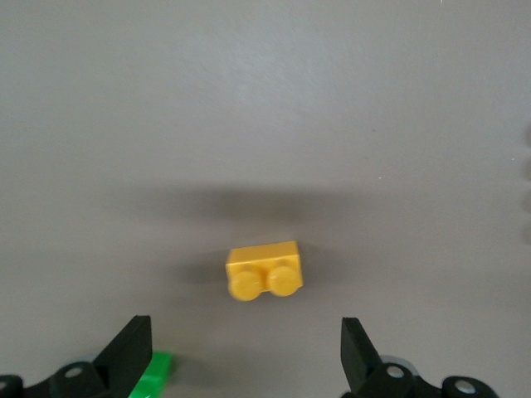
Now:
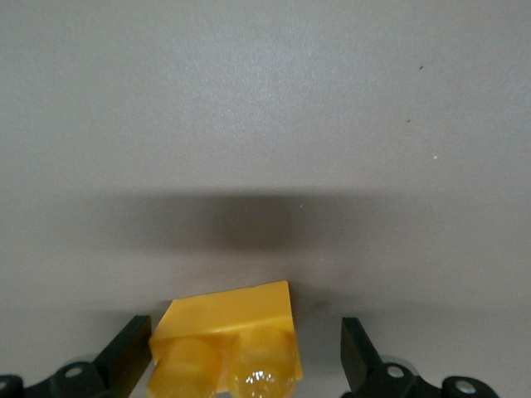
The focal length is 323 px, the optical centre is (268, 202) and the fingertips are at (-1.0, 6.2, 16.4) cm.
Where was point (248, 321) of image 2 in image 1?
[275, 257]
